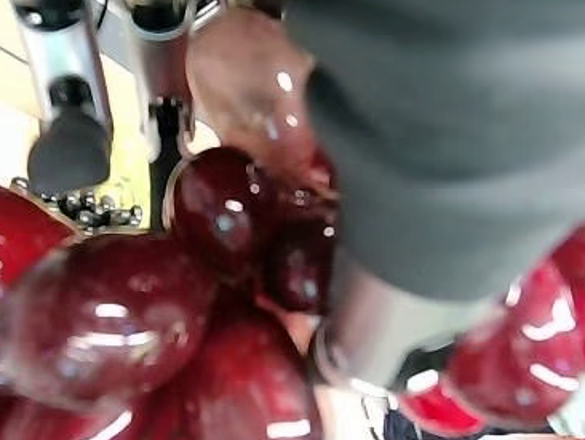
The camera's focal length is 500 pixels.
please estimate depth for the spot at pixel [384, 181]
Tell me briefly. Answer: Somewhere near 6.2 cm.
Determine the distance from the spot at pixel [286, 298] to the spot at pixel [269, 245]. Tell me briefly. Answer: 1.1 cm
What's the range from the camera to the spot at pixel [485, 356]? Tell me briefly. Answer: Its depth is about 9.3 cm.
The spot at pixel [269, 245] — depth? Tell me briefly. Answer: The spot at pixel [269, 245] sits about 9.4 cm away.
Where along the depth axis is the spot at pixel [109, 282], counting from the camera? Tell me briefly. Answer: Close to 7.1 cm.
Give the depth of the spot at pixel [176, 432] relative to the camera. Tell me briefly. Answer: The camera is 8.3 cm from the spot at pixel [176, 432].
